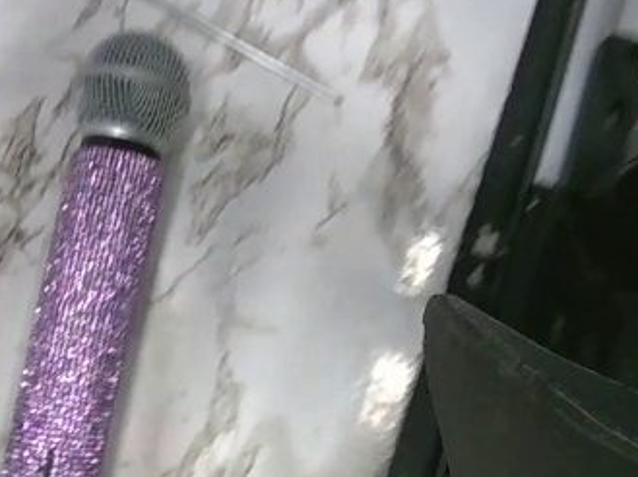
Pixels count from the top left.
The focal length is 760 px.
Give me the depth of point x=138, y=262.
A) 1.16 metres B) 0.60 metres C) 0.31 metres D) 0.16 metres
C
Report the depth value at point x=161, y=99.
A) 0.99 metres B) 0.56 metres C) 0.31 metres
C
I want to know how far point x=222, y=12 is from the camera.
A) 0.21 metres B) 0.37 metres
B
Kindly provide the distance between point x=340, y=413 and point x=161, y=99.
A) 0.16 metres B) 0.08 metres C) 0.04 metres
A
